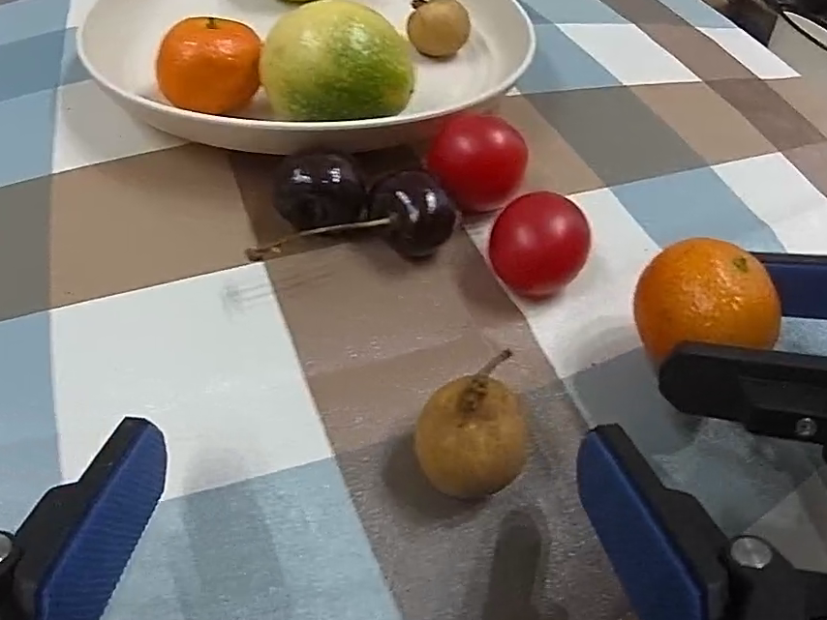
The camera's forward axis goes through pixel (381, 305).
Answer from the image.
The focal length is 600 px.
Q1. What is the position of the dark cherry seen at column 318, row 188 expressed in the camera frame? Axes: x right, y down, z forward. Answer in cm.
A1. (-1.6, -2.4, 18.2)

